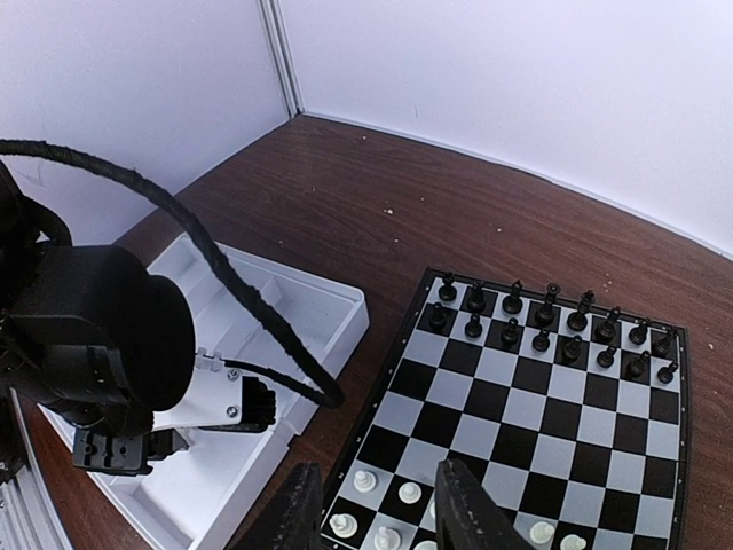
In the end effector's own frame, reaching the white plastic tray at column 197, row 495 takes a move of 0.15 metres to the left, 0.19 metres down and 0.11 metres forward.
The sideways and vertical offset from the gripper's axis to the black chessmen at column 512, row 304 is 0.13 metres to the right and 0.08 metres down.
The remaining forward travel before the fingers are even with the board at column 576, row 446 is 0.11 metres.
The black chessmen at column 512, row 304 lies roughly 0.28 metres from the fingertips.
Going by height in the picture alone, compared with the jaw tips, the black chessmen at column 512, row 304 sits higher.
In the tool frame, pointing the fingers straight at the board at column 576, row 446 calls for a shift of 0.15 metres to the right and 0.13 metres down.
